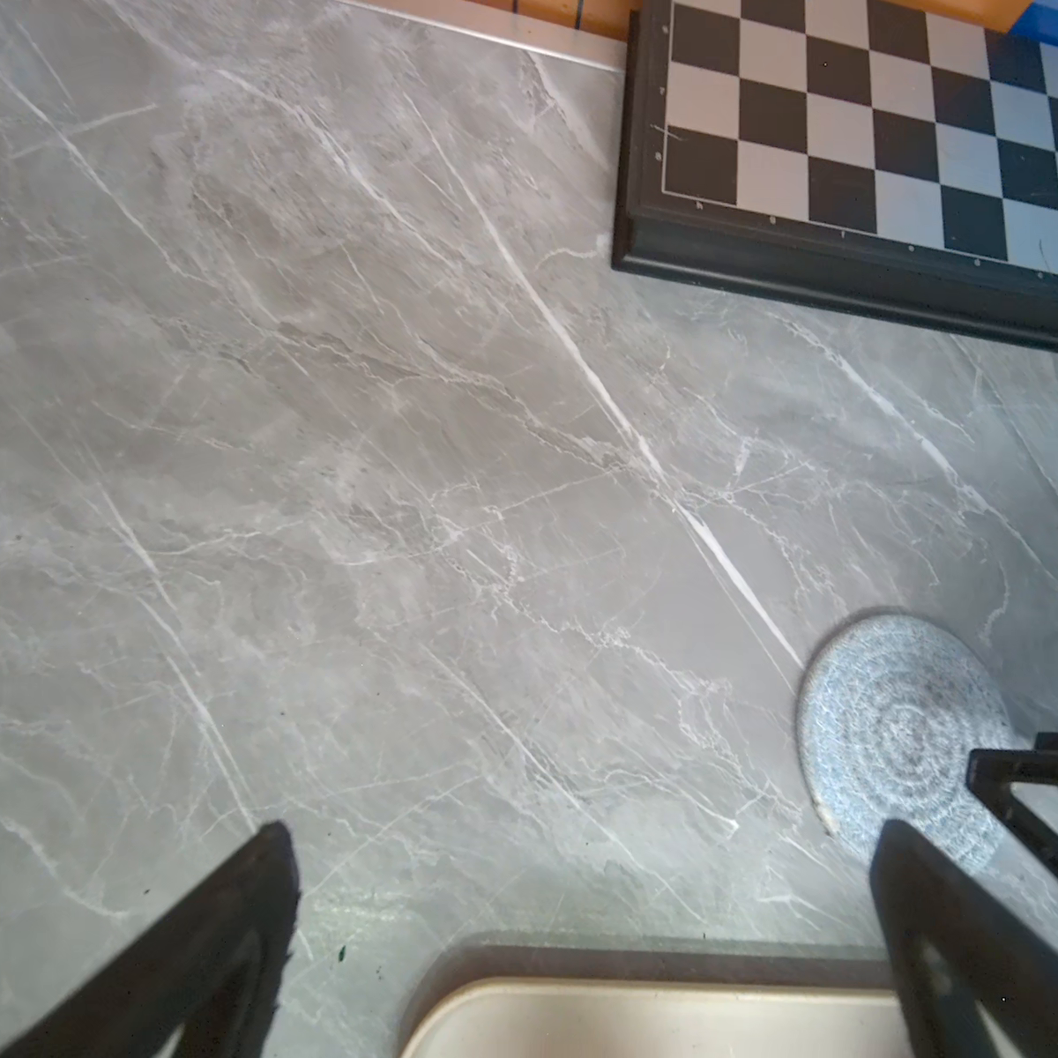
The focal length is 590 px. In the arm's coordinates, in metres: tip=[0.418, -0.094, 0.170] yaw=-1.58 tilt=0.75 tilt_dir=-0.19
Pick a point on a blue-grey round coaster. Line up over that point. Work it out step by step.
Blue-grey round coaster: at (898, 707)
Spot straight below the gripper: (515, 760)
Offset right in the image ≈ 0.176 m
Offset up in the image ≈ 0.019 m
Image right, in the arm's axes = (cos(yaw), sin(yaw)) = (cos(-1.58), sin(-1.58)) = (-0.009, -1.000)
Image up, in the arm's axes = (-sin(yaw), cos(yaw)) = (1.000, -0.009)
Move = offset right × image right + offset up × image up = 0.176 × (-0.009, -1.000) + 0.019 × (1.000, -0.009) = (0.017, -0.176) m
Goal = tip + move = (0.418, -0.094) + (0.017, -0.176) = (0.435, -0.270) m
Length of the move = √(0.017² + (-0.176)²) = 0.177 m
Lined up before the move (within 0.02 m)? 0.177 ≥ 0.02, so no
